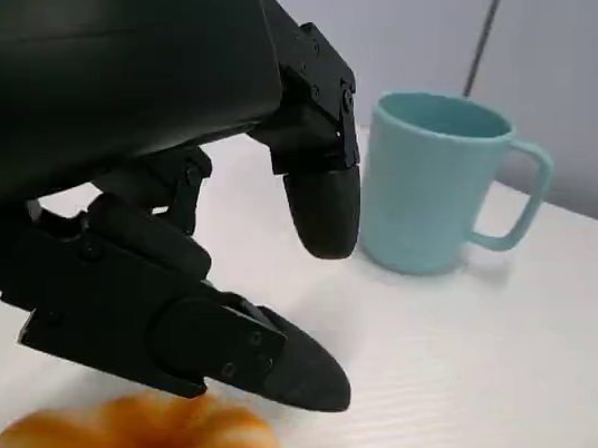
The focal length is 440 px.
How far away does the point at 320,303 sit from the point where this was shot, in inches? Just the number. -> 10.1
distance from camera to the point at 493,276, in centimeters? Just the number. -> 29.7
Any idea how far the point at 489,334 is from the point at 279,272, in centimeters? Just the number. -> 12.7
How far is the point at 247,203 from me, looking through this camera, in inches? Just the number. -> 13.6
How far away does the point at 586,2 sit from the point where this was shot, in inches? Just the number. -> 13.4
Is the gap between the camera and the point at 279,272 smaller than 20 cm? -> no
